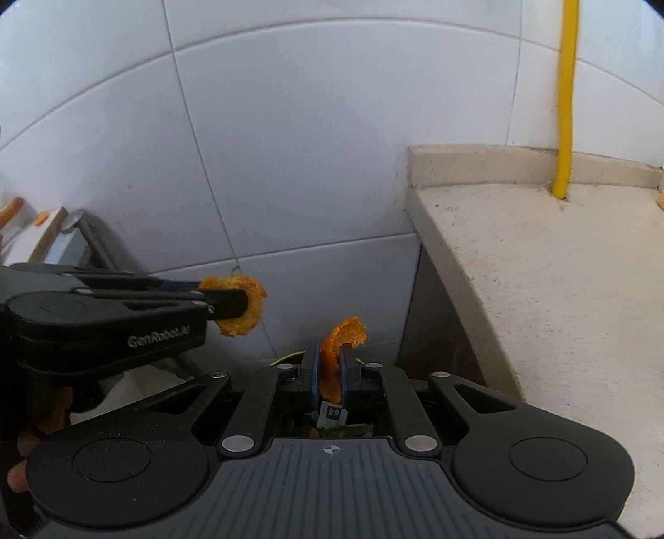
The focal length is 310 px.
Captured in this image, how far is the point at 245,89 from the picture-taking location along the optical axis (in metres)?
0.223

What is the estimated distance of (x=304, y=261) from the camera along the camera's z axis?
15.01 inches

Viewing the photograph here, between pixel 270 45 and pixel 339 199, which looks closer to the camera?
pixel 270 45

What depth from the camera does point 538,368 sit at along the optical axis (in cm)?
16.1

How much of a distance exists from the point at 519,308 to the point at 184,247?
1.138 feet

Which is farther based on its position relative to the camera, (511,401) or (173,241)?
(173,241)

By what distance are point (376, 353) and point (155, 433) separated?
540 mm

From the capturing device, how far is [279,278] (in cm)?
39.9

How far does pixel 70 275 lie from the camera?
0.414 ft

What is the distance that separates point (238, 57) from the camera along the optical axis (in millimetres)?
200

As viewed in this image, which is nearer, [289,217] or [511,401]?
[511,401]

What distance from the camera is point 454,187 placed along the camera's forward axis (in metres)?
0.300

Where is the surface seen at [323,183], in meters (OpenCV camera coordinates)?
(-0.008, -0.099, 0.307)

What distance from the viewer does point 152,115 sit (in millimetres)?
220

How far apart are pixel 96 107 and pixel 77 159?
0.214ft

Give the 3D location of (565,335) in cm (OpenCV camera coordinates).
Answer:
(16.7, 3.9, 17.3)

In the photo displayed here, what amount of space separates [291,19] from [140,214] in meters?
0.254

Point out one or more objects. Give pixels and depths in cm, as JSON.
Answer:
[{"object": "yellow pipe", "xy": [565, 104], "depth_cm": 22.4}]
